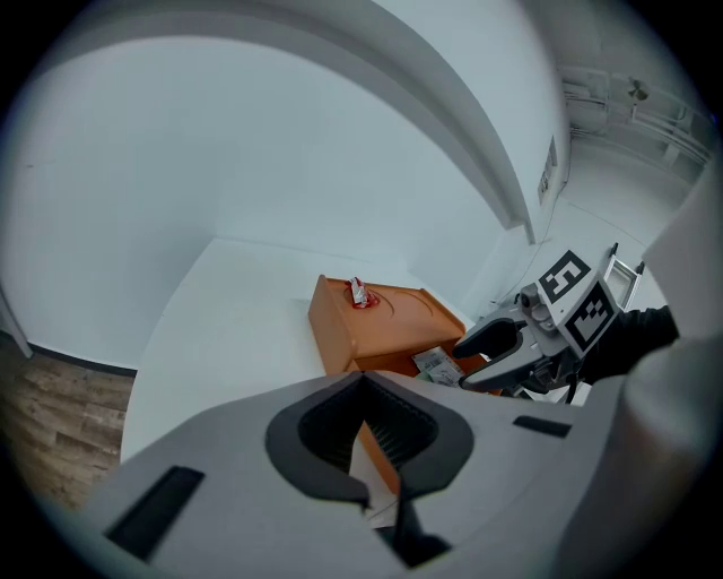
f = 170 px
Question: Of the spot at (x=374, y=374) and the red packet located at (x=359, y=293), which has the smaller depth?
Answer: The spot at (x=374, y=374)

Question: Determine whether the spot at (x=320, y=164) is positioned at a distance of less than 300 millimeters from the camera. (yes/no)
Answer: No

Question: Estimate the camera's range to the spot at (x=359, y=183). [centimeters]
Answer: 51.9 centimeters

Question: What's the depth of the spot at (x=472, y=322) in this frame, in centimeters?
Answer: 55.2 centimeters

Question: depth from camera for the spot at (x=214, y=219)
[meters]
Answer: 0.372 meters

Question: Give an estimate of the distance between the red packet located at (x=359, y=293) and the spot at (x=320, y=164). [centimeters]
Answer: 44.1 centimeters

